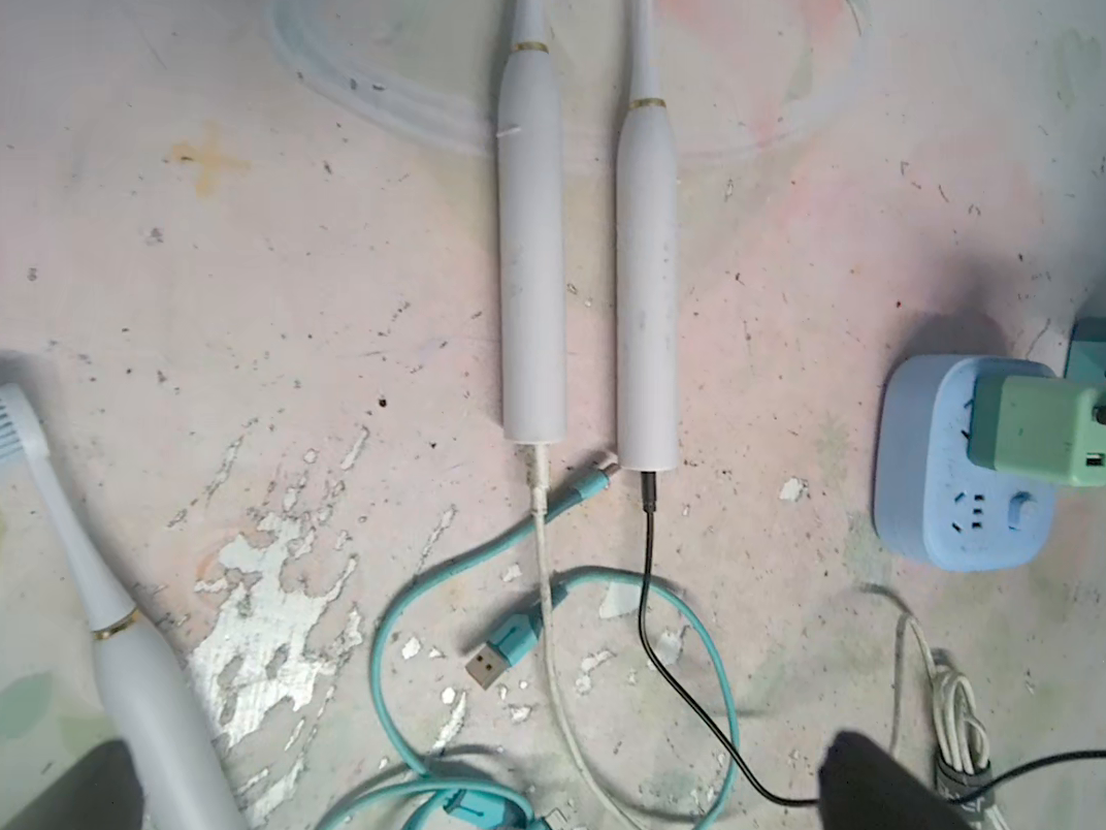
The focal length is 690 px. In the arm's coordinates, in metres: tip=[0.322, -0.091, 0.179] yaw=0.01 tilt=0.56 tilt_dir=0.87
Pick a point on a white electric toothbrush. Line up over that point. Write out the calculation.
White electric toothbrush: at (154, 710)
Where the gripper would land: (303, 481)
Error right in the picture ≈ -0.049 m
Error up in the picture ≈ -0.060 m
Picture right, in the arm's axes = (cos(yaw), sin(yaw)) = (cos(0.01), sin(0.01)) = (1.000, 0.010)
Picture up, in the arm's axes = (-sin(yaw), cos(yaw)) = (-0.010, 1.000)
Move = error right · picture right + error up · picture up = -0.049 · (1.000, 0.010) + (-0.060) · (-0.010, 1.000) = (-0.048, -0.060) m
Target = tip + move = (0.322, -0.091) + (-0.048, -0.060) = (0.274, -0.151) m
Distance to move = √((-0.048)² + (-0.060)²) = 0.077 m
Lined up already (within 0.02 m)? 0.077 ≥ 0.02, so no
